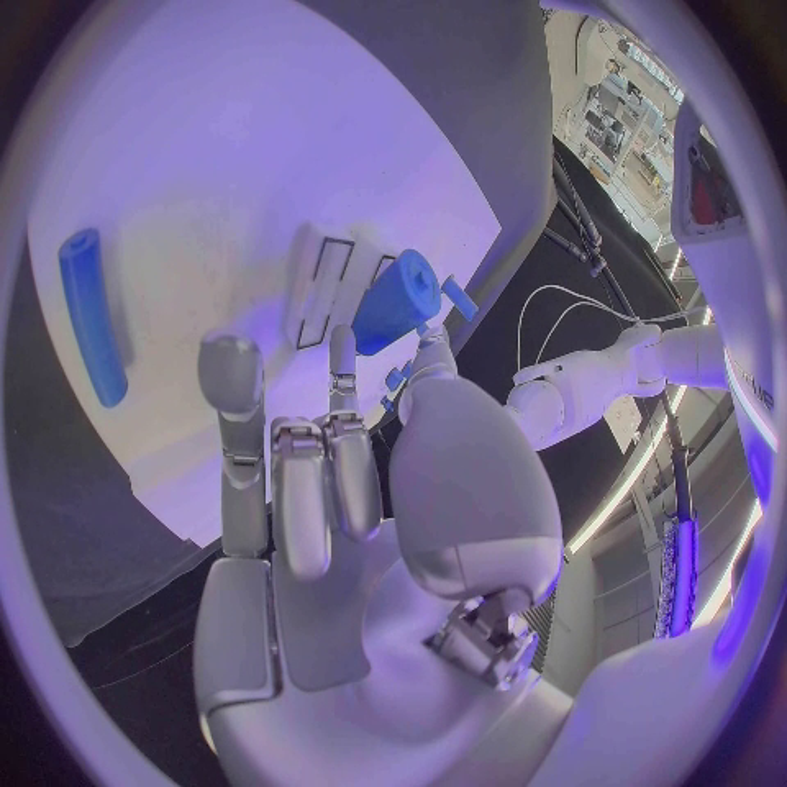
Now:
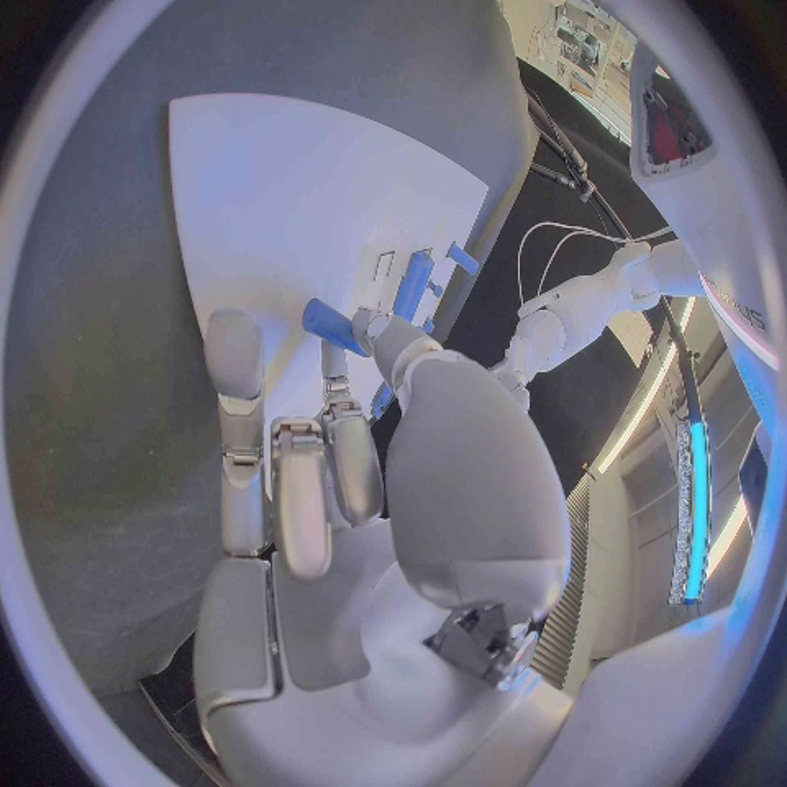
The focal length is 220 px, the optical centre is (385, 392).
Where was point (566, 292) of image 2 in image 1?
[569, 365]
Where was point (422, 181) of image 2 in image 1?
[417, 168]
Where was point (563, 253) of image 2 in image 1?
[567, 323]
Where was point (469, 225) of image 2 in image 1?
[474, 265]
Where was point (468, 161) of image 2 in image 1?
[482, 179]
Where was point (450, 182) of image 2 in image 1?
[456, 194]
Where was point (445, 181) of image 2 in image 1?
[450, 187]
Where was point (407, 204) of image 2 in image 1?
[391, 190]
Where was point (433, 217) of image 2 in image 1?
[429, 230]
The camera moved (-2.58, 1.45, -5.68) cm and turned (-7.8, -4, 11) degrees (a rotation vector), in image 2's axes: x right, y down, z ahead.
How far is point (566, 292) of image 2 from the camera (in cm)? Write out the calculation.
In image 1: (569, 365)
Lens distortion: too large to triangulate
Depth: about 30.5 cm
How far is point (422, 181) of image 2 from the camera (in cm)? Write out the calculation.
In image 1: (417, 168)
Lens distortion: too large to triangulate
Depth: about 14.3 cm
